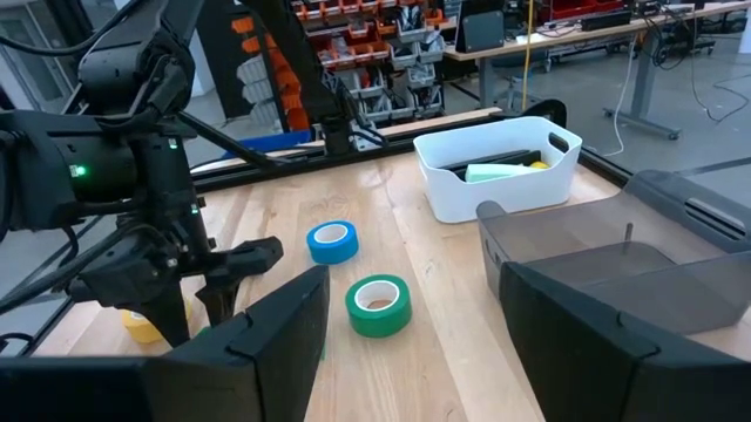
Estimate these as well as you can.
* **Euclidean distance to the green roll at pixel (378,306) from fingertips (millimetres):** 256
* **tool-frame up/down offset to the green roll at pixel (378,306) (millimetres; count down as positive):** 151
